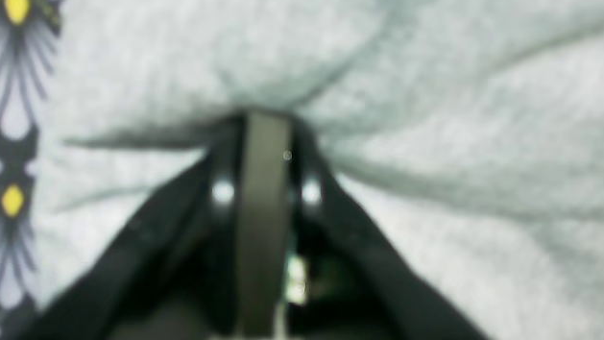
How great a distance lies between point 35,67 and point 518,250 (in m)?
0.121

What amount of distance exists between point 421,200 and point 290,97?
0.042 meters

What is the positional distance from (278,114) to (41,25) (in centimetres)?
4.9

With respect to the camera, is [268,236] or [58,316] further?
[268,236]

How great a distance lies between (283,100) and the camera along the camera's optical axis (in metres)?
0.100

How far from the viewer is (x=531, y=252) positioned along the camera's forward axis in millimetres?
139

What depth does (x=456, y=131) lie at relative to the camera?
0.110 metres

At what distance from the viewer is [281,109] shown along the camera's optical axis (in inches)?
4.03

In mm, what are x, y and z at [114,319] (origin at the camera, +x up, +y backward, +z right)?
(-20, -67, -25)

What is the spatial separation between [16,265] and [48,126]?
0.035 meters

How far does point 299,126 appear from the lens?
0.339 ft

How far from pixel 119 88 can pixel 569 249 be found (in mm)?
119

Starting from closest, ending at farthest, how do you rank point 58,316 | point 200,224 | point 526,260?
1. point 58,316
2. point 200,224
3. point 526,260

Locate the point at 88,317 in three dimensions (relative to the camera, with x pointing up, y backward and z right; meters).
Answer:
(-0.019, -0.066, -0.028)

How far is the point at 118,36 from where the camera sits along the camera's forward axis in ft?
0.299

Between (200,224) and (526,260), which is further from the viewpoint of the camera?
(526,260)

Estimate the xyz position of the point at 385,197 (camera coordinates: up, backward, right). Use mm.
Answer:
(-6, -120, 18)

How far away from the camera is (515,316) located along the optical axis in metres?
0.142

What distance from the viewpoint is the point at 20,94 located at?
0.100 m

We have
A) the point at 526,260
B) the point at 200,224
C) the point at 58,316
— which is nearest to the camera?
the point at 58,316

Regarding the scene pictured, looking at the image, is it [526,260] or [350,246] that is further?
[526,260]

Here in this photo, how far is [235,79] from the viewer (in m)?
0.095
